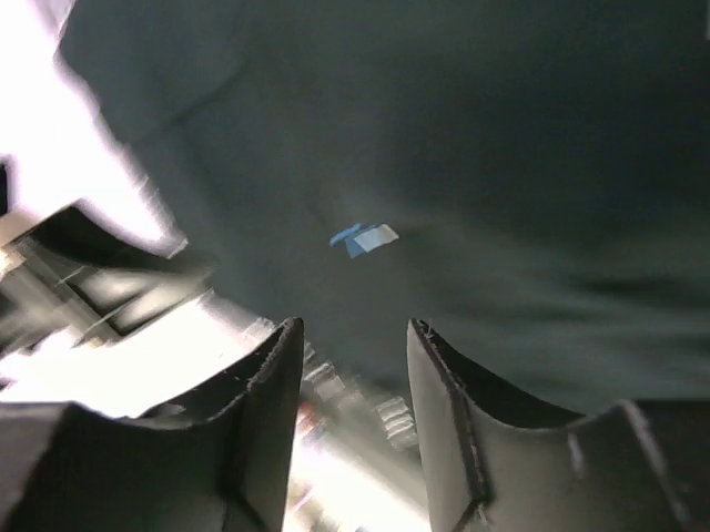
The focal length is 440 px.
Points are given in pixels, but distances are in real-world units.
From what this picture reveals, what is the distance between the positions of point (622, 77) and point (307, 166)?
192mm

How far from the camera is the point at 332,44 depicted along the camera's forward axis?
21.3 cm

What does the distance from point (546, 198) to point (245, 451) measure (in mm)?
153

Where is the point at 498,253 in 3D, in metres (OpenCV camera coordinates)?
(0.067, -0.008, 0.208)

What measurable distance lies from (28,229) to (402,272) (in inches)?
10.59

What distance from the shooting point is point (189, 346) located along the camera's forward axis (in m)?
0.859

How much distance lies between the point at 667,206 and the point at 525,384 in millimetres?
133

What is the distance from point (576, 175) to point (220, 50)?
9.52 inches

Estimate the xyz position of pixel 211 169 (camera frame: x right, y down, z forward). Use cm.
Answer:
(-13.9, -9.6, 40.7)

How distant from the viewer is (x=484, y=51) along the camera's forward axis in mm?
161

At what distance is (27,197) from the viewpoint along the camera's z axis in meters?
0.626

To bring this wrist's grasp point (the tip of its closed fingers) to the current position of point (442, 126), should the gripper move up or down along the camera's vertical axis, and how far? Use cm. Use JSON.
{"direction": "up", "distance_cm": 8.3}

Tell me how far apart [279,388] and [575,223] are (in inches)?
5.36

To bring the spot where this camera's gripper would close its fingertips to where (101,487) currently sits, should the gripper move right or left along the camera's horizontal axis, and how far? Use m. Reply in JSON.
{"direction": "left", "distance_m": 0.020}

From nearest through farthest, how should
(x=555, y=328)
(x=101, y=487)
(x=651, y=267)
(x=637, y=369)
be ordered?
(x=101, y=487), (x=651, y=267), (x=637, y=369), (x=555, y=328)

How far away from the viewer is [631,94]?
5.29 inches

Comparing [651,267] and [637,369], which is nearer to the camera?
[651,267]

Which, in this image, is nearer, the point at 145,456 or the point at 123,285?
the point at 145,456

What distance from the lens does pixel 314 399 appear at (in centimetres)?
57.3

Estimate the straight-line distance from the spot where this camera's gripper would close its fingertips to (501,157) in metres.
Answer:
0.095

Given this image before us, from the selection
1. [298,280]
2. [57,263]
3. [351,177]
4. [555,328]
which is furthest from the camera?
[298,280]

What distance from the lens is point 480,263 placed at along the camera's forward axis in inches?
8.67

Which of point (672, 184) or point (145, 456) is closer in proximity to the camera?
point (145, 456)

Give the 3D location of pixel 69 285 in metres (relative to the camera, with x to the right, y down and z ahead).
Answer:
(-0.214, 0.011, 0.317)

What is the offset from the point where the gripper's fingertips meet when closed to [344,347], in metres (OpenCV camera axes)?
(-0.012, 0.053, 0.260)

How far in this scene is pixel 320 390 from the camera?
0.537m

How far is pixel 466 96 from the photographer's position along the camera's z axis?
0.579 feet
